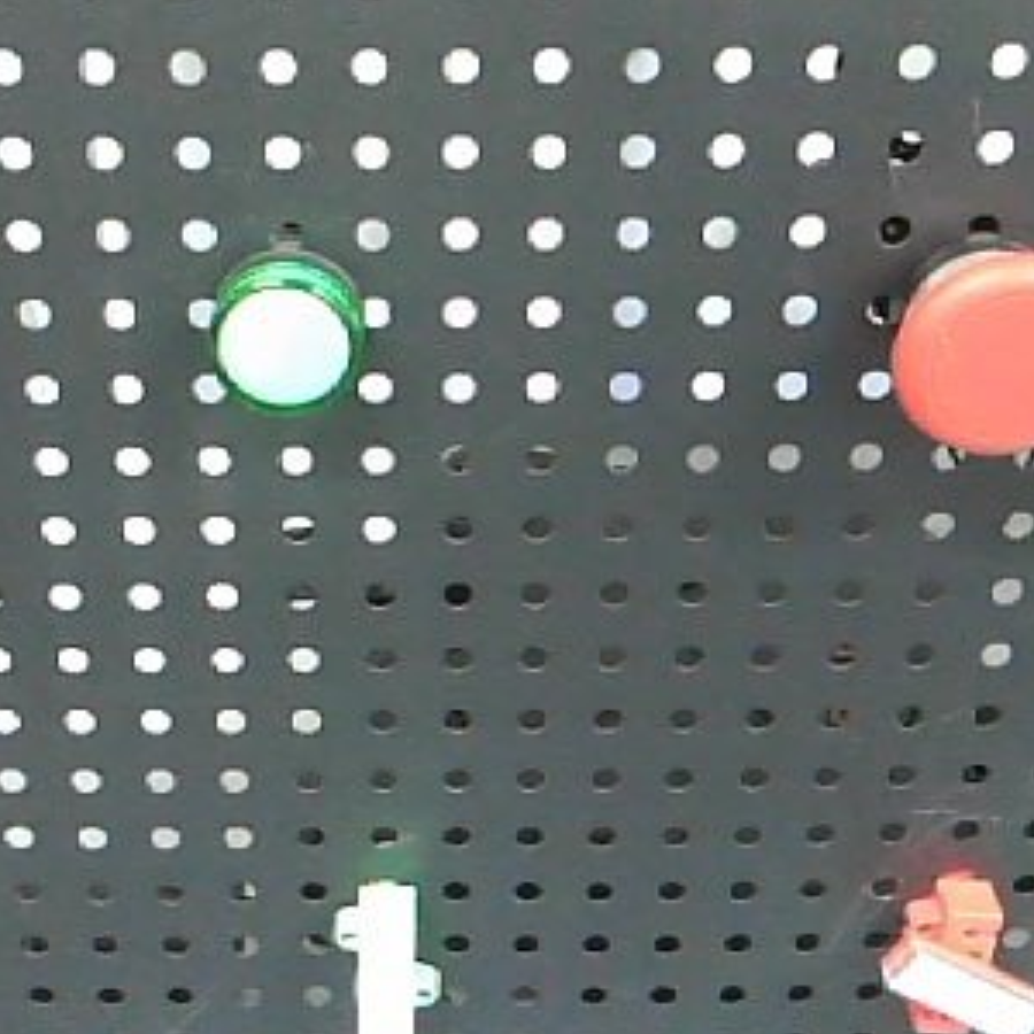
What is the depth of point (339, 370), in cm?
30.5
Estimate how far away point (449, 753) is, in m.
0.360
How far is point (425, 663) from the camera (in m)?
0.350
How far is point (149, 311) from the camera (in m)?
0.315
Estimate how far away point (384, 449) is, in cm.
32.8
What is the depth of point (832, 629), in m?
0.345
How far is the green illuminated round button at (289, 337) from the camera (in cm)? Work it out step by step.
Physical span ≈ 2.6 cm
Edge pixels: (215, 337), (363, 337)
Span in the image = 363 - 215 = 148 px
Focal length ≈ 1700 px
Distance from the camera = focal length * physical span / span in the image = 1700 * 2.6 / 148 = 29.9 cm
